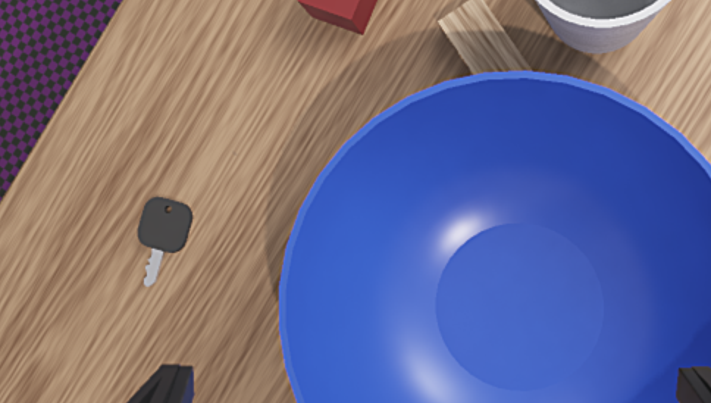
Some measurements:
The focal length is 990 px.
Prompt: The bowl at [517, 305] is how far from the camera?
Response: 0.467 m.

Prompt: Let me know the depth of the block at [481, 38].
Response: 0.475 m.

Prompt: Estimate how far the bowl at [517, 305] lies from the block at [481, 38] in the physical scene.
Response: 0.128 m.

